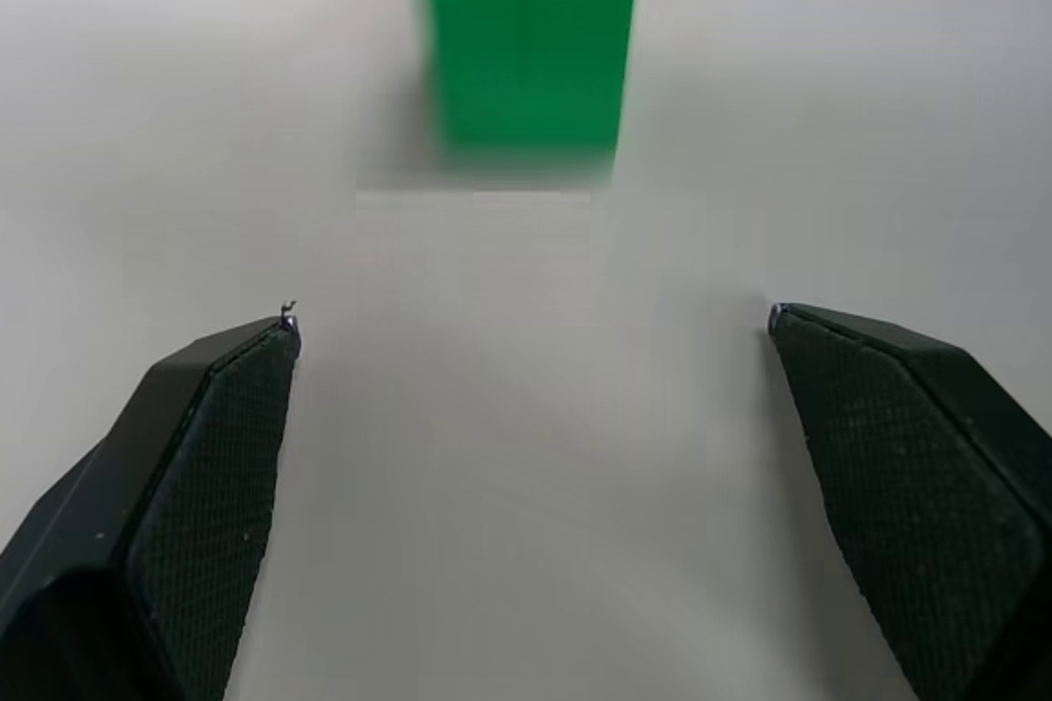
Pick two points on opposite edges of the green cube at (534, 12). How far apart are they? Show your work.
Real size ≈ 3.0 cm
Opposite edges: (428, 12), (631, 12)
Size in pixels = 631 - 428 = 203 px
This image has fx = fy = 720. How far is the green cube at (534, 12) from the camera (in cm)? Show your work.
Distance = focal length * real size / size in pixels = 720 * 3.0 / 203 = 10.6 cm
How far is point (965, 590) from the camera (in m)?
0.06
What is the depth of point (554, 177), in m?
0.12
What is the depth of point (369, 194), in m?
0.12
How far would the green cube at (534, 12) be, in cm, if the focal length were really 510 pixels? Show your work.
Distance = focal length * real size / size in pixels = 510 * 3.0 / 203 = 7.5 cm
